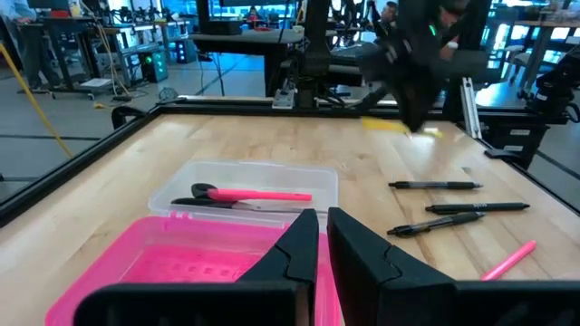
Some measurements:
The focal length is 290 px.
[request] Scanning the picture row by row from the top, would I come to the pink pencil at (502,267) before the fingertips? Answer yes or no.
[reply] No.
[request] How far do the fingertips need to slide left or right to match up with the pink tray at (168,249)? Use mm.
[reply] Just about 144 mm to the left.
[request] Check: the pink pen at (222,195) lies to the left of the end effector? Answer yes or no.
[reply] yes
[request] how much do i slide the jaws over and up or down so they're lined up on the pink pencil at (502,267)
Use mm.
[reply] 204 mm to the right and 144 mm down to line up with the pink pencil at (502,267).
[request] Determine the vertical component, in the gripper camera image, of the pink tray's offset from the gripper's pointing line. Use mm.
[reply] Just 135 mm down.
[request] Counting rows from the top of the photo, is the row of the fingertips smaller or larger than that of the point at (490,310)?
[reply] The row number is smaller for the fingertips.
